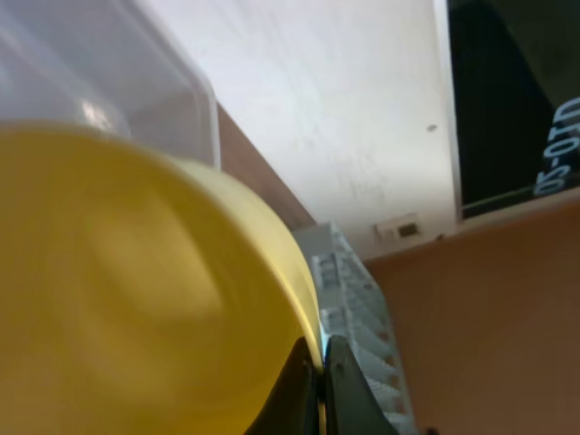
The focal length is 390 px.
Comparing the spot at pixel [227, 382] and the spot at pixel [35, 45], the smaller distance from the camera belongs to the spot at pixel [227, 382].
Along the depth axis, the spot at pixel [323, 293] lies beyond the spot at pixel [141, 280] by 0.519 m.
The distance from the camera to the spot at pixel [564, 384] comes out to 0.903 m.
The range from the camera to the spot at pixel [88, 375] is 0.139 m.
